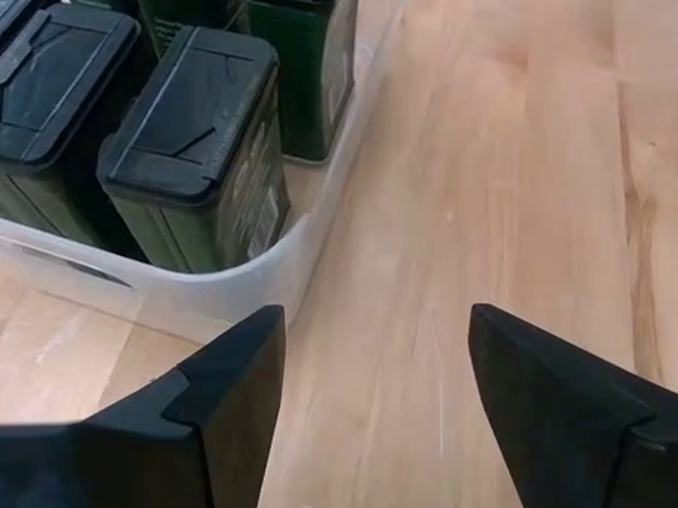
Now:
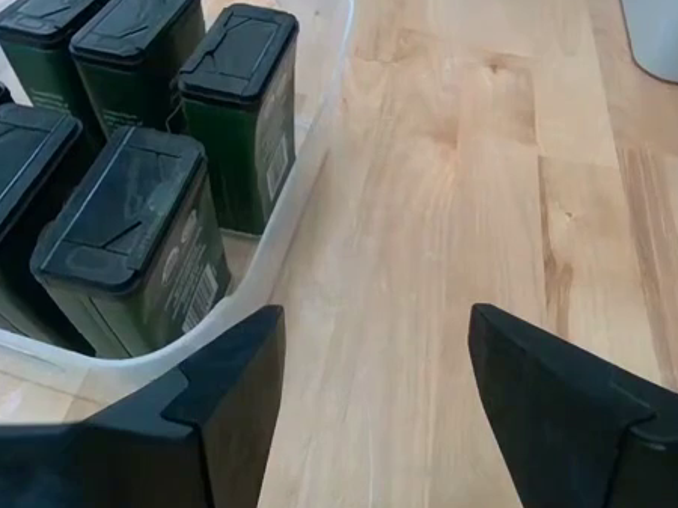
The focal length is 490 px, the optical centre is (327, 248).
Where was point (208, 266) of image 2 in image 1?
[271, 189]
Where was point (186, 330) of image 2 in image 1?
[252, 255]
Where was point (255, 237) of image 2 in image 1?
[313, 163]
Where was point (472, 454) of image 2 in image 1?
hidden
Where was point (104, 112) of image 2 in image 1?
[155, 21]
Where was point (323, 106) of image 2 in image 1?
[380, 25]
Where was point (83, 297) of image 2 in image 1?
[153, 209]
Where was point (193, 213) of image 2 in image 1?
[262, 125]
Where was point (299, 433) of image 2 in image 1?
[365, 365]
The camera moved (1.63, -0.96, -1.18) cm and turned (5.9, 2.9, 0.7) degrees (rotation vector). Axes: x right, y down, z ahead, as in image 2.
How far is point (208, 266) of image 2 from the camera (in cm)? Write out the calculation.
In image 1: (271, 189)
Lens distortion: small
Without the rotation = (271, 189) rotated by (-5.9, -2.9, -0.7) degrees = (246, 240)
Disparity in x = 246 − 208 = 38 px
Pixels from centre = 246 − 327 = -81 px
Depth = (focal length × move right − pixels from centre × move ahead) ÷ disparity = (490 × 1.63 − (-81) × (-1.18)) ÷ 38 = (798.7 − 95.58) ÷ 38 = 703.12 ÷ 38 = 18.5 cm
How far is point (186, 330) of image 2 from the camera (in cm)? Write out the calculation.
In image 1: (252, 255)
Lens distortion: small
Without the rotation = (252, 255) rotated by (-5.9, -2.9, -0.7) degrees = (226, 307)
Disparity in x = 226 − 186 = 40 px
Pixels from centre = 226 − 327 = -101 px
Depth = (focal length × move right − pixels from centre × move ahead) ÷ disparity = (490 × 1.63 − (-101) × (-1.18)) ÷ 40 = (798.7 − 119.18) ÷ 40 = 679.52 ÷ 40 = 17.0 cm
